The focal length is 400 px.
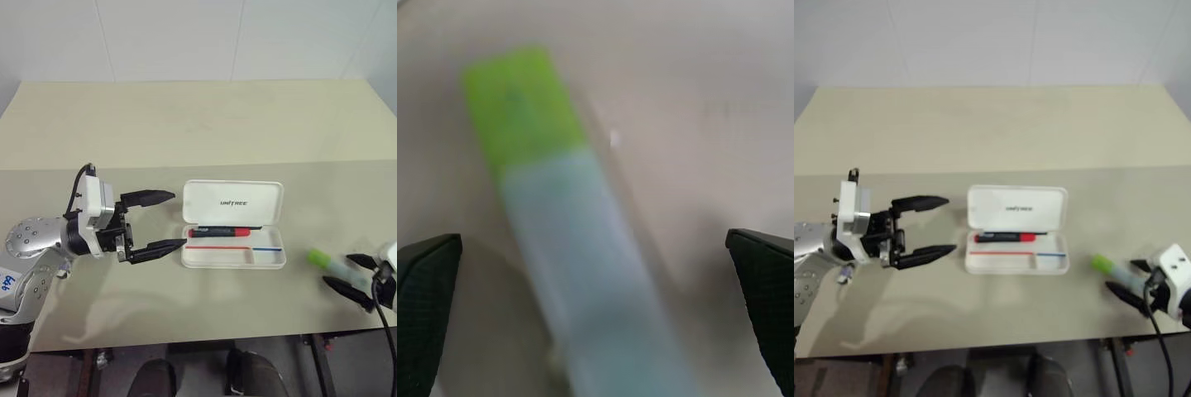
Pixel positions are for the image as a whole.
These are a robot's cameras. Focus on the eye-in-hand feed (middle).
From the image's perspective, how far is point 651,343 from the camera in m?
0.085

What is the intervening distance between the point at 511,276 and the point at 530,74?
2.08 inches

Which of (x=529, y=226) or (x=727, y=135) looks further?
(x=727, y=135)

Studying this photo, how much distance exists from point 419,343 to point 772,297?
0.070m

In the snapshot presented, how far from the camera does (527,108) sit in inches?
3.87

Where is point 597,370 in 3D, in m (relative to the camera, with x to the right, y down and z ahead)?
(0.000, 0.036, 0.080)

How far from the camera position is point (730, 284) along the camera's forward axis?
0.108 m

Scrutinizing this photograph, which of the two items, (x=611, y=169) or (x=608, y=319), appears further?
(x=611, y=169)

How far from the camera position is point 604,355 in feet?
0.268

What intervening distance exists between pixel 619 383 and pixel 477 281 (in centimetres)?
4.3

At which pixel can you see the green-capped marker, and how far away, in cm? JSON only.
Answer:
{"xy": [579, 272], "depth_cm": 8.7}

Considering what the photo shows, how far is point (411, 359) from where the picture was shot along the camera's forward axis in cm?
6.6

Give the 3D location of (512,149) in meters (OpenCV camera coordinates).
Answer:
(-0.020, -0.012, 0.094)

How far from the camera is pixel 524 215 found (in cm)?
9.0

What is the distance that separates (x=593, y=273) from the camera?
0.087 m

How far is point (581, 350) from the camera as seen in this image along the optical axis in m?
0.082

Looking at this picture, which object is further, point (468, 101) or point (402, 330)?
point (468, 101)
